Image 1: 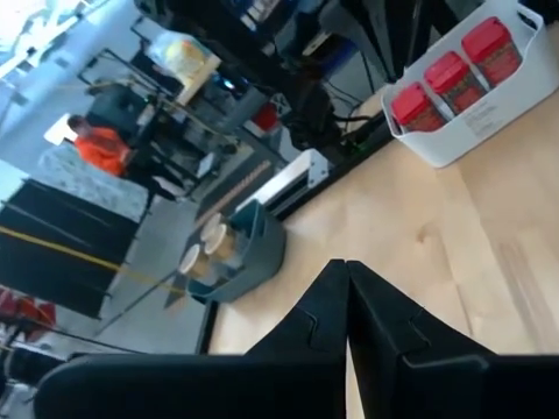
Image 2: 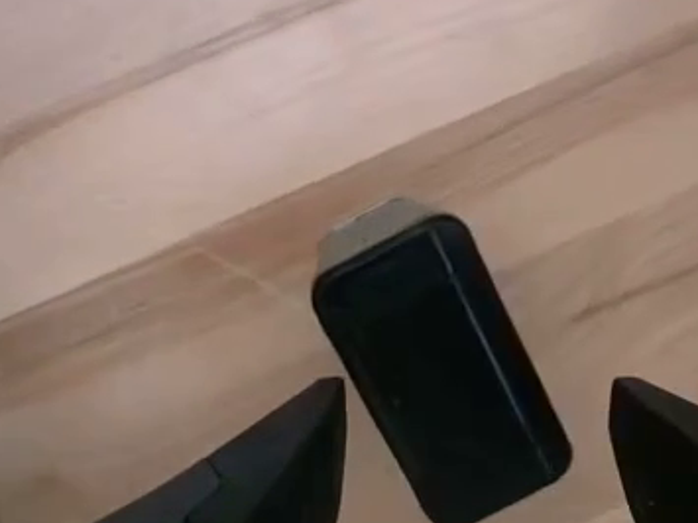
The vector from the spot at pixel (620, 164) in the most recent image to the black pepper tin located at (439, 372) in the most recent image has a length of 0.11 m.
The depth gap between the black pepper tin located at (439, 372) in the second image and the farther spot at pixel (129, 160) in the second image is 0.07 m.
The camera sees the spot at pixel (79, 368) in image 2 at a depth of 0.20 m.
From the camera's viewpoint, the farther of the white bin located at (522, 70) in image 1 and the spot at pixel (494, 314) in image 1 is the white bin located at (522, 70) in image 1.
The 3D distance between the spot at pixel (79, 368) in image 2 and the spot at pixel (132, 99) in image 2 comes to 0.08 m.
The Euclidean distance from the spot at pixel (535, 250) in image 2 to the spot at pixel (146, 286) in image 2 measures 0.12 m.
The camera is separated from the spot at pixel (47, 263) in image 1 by 4.85 m.
